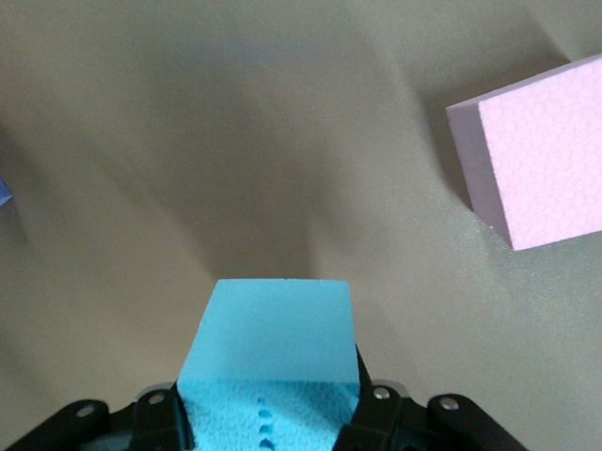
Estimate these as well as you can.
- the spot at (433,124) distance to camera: 8 inches
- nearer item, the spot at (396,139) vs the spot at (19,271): The spot at (396,139)
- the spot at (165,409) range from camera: 4 inches
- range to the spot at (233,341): 5 inches
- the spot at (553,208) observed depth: 5 inches
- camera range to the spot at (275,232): 9 inches
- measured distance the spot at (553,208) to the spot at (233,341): 5 inches
